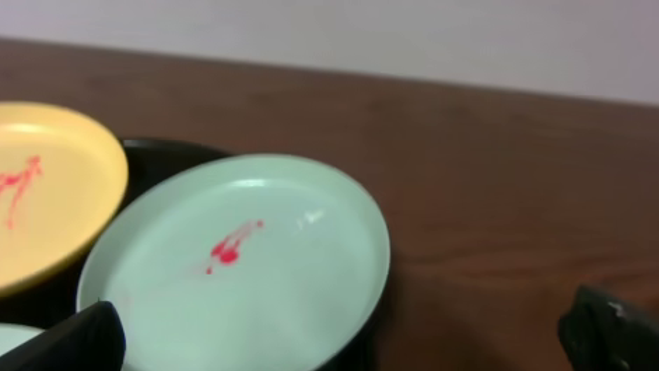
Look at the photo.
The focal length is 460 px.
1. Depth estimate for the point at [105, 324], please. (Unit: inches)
3.6 inches
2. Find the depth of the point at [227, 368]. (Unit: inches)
9.4 inches
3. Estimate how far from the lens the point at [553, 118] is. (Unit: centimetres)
52.6 centimetres
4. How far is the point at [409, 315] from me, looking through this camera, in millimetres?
287 millimetres
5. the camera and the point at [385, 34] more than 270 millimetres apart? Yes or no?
yes
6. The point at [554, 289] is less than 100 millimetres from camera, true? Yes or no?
no
